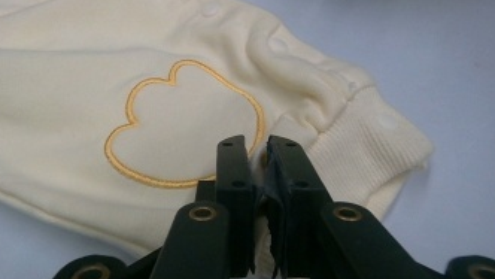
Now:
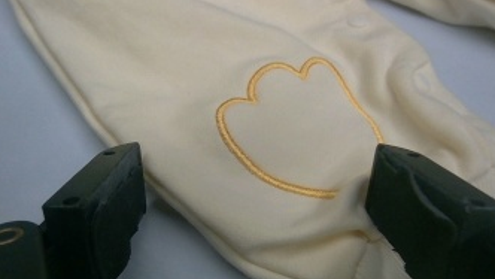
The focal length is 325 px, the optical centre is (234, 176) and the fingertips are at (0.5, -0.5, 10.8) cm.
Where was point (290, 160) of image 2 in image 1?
[182, 160]
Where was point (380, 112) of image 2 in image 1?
[252, 84]
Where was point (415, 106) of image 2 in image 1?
[274, 70]
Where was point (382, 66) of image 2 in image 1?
[240, 44]
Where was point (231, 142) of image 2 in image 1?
[126, 169]
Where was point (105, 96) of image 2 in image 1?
out of view
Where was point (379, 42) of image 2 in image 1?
[232, 23]
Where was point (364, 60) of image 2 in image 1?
[224, 44]
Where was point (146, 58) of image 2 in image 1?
[24, 119]
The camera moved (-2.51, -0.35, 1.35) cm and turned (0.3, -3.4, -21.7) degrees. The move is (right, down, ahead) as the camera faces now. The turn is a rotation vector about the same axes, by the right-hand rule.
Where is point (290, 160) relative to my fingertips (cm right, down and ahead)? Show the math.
Same point in image 1: (182, 160)
Lens distortion: small
Corrected for the turn = (182, 160) rotated by (-0.3, 3.4, 21.7) degrees = (210, 147)
Disparity in x = 210 - 290 = -80 px
Pixels from centre = 210 - 234 = -24 px
Depth = (focal length × move right - pixels from centre × move ahead) / disparity = (325 × (-2.51) - (-24) × 1.35) / (-80) = (-815.75 - (-32.4)) / (-80) = -783.35 / (-80) = 9.8 cm
Right of the camera = (x - centre x) × depth / focal length = (290 - 234) × 9.8 / 325 = 1.7 cm
Down from the camera = (y - centre y) × depth / focal length = (160 - 176) × 9.8 / 325 = -0.5 cm
Offset = (right, down, depth) - fingertips = (1.7, -0.5, 9.8) - (0.5, -0.5, 10.8) = (1.2, 0.0, -1.0) cm
Between the fingers? yes
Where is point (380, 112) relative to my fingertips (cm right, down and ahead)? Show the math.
Same point in image 1: (252, 84)
Lens distortion: small
Corrected for the turn = (252, 84) rotated by (-0.3, 3.4, 21.7) degrees = (304, 102)
Disparity in x = 304 - 380 = -76 px
Pixels from centre = 304 - 234 = 70 px
Depth = (focal length × move right - pixels from centre × move ahead) / disparity = (325 × (-2.51) - 70 × 1.35) / (-76) = (-815.75 - 94.5) / (-76) = -910.25 / (-76) = 12.0 cm
Right of the camera = (x - centre x) × depth / focal length = (380 - 234) × 12.0 / 325 = 5.4 cm
Down from the camera = (y - centre y) × depth / focal length = (112 - 176) × 12.0 / 325 = -2.4 cm
Offset = (right, down, depth) - fingertips = (5.4, -2.4, 12.0) - (0.5, -0.5, 10.8) = (4.9, -1.9, 1.2) cm
Between the fingers? no
